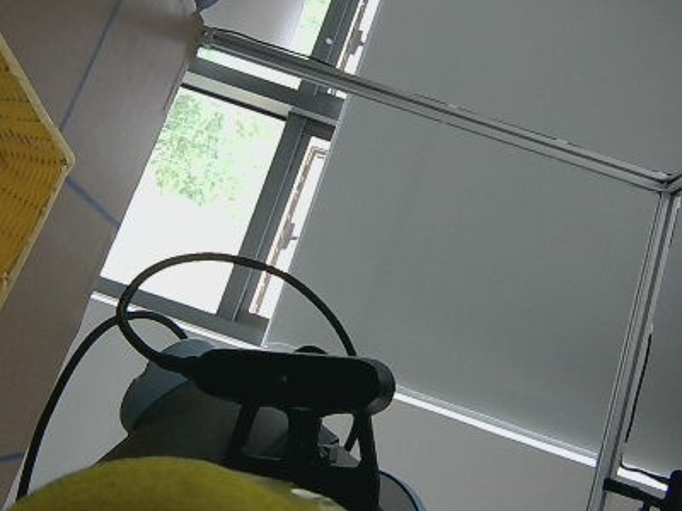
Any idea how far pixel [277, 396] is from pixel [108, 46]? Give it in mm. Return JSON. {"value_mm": 819}
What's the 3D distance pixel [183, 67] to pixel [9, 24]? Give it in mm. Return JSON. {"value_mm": 629}
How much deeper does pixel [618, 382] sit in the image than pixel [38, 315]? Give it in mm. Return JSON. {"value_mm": 209}
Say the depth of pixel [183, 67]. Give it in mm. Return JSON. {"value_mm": 1406}
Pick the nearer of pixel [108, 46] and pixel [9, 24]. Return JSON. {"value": "pixel [9, 24]"}
